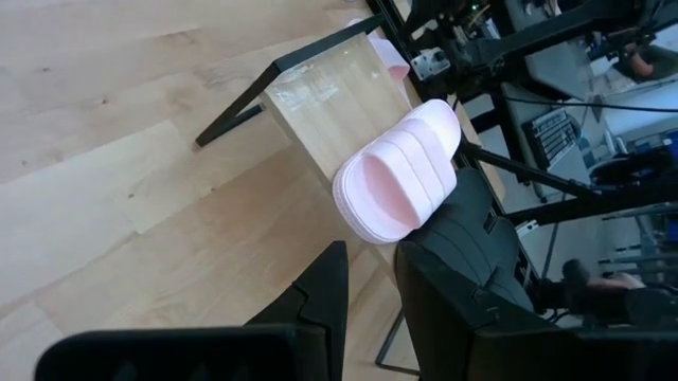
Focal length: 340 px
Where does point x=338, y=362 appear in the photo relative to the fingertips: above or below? below
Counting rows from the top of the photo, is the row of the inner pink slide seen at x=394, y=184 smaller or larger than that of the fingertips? smaller
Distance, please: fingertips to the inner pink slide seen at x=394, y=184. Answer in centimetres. 21.9 centimetres
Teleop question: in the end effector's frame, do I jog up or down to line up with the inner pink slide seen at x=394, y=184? down
